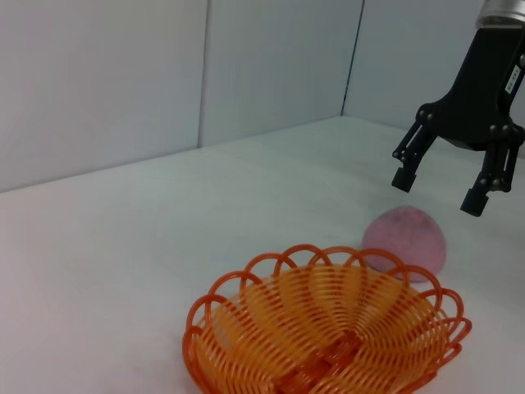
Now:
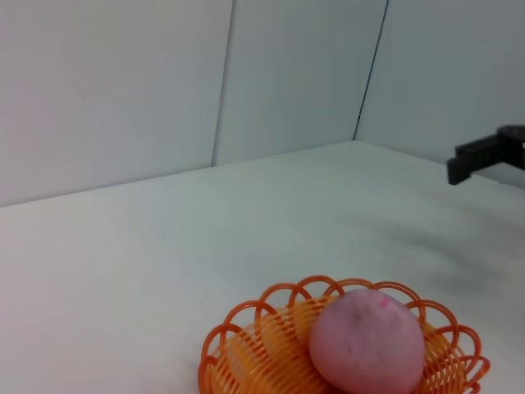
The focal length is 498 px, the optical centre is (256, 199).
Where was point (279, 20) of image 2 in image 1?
out of view
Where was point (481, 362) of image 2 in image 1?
[463, 323]
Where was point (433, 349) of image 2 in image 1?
[417, 312]
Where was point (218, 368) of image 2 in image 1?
[203, 337]
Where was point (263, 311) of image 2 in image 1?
[248, 281]
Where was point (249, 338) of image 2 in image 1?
[235, 308]
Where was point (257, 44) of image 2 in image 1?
[238, 19]
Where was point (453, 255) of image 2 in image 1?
[439, 223]
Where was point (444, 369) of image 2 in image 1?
[427, 332]
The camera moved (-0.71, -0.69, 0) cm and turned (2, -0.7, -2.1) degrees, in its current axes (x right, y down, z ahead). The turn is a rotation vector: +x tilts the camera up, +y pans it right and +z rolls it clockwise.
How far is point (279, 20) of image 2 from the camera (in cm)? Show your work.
In image 1: out of view, so can't triangulate
Depth by eye ≈ 63.3 cm
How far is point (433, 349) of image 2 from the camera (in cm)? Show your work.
In image 1: (417, 312)
Lens distortion: small
With the camera's turn undone = (417, 312) rotated by (-2, 0.7, 2.1) degrees = (421, 337)
Shift in x = 421 - 433 = -12 px
Pixels from centre = 421 - 256 = 165 px
Depth = (focal length · move right - pixels from centre · move ahead) / shift = (498 · (-0.71) - 165 · 0) / (-12) = (-353.58 - 0) / (-12) = -353.58 / (-12) = 29.5 cm
